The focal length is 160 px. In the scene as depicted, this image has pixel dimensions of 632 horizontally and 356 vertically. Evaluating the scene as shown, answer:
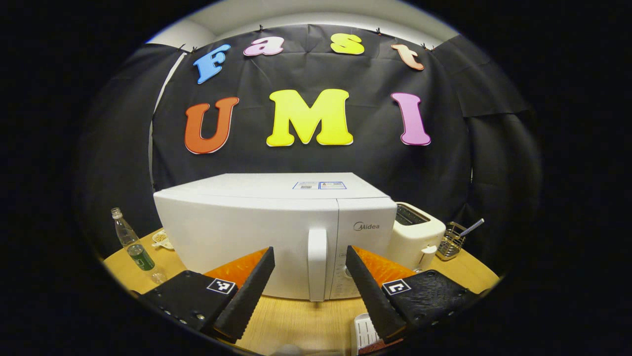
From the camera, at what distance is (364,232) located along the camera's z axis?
6.44 inches

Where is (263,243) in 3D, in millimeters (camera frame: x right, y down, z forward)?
(-60, 86, 170)

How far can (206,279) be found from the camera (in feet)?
0.219

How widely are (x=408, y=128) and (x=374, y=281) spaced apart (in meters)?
0.691

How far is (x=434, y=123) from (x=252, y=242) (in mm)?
824

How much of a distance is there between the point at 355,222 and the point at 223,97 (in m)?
0.782

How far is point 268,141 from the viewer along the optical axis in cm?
59.3

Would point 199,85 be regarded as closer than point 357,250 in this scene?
No

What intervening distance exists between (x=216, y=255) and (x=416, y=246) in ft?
1.054

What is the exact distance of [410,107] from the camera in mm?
545

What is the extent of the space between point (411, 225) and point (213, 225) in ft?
1.027

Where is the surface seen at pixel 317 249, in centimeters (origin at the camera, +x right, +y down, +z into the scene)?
(0.4, 7.8, 14.2)

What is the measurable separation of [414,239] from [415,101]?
69.7 cm

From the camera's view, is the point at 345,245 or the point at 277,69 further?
the point at 277,69

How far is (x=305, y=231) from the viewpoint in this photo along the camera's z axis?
165 millimetres

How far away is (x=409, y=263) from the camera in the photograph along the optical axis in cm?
21.3

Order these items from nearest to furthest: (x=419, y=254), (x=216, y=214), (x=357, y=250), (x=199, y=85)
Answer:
(x=357, y=250)
(x=216, y=214)
(x=419, y=254)
(x=199, y=85)

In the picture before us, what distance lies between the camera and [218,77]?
530 mm

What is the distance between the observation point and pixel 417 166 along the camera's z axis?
57.9 cm

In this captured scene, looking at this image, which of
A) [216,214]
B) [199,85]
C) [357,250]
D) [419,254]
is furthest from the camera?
[199,85]

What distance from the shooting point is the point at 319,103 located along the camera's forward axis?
1.923 ft

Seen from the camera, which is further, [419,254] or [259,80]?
[259,80]

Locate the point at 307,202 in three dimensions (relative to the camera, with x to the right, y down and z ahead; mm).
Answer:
(-6, 27, 168)
